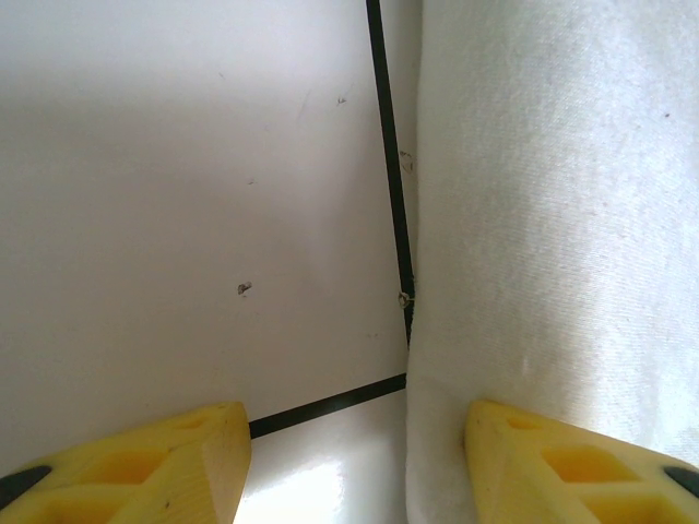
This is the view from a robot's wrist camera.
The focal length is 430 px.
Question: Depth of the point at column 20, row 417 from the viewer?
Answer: Maybe 0.076 meters.

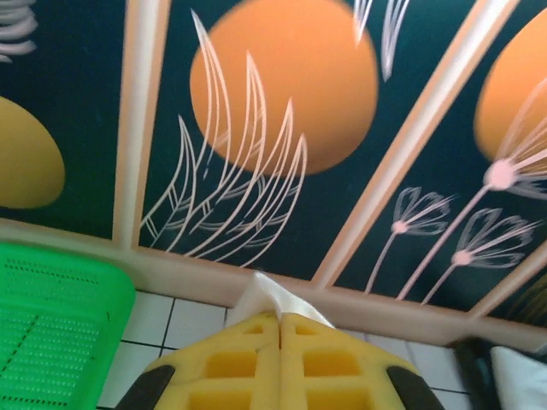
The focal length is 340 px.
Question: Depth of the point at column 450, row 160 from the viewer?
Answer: Maybe 0.470 meters.

